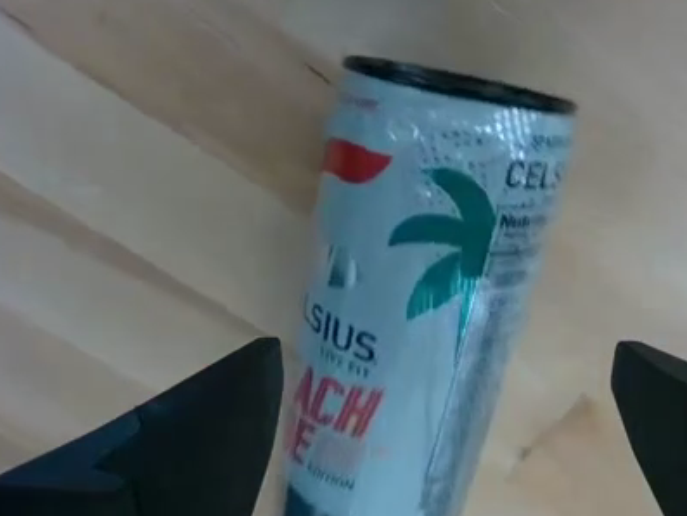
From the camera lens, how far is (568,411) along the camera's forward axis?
0.603 ft

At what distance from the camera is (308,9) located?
0.519 feet

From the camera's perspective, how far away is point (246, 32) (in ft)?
0.54

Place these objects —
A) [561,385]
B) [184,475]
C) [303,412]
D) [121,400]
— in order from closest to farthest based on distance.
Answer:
[184,475]
[303,412]
[561,385]
[121,400]

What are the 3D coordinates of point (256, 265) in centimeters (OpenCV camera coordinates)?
(-2.8, 0.3, 19.0)

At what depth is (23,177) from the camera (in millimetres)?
196

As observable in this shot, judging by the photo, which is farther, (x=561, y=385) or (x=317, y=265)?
(x=561, y=385)

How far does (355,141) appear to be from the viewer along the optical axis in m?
0.12

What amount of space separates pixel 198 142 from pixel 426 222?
9.5 cm

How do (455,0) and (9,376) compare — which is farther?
(9,376)

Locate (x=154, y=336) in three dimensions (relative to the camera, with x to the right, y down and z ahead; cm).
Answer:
(-6.7, 2.8, 20.9)

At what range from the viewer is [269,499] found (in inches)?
8.72

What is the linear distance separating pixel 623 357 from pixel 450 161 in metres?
0.05

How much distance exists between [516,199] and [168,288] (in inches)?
5.21

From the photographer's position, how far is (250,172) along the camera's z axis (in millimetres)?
179

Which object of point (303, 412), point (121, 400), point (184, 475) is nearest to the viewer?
point (184, 475)

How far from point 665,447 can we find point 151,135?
16.2 centimetres

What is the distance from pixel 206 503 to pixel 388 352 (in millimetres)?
58

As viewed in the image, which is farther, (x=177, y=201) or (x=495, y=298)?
(x=177, y=201)

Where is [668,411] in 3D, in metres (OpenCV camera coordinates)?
(0.051, 0.024, 0.083)

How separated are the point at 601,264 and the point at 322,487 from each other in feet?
0.34

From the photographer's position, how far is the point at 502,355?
13.2cm

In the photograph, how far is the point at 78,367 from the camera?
222mm
